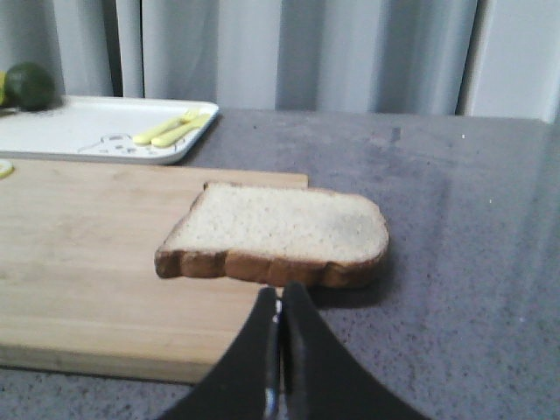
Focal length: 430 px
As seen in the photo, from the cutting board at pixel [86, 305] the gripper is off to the right.
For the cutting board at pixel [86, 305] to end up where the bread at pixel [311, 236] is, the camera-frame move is 12.5 centimeters to the right, 3.3 centimeters up and 4.2 centimeters forward.
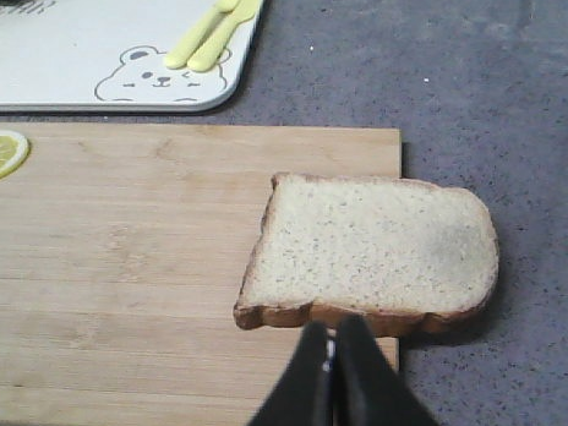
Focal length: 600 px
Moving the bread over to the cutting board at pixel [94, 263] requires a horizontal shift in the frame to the left.
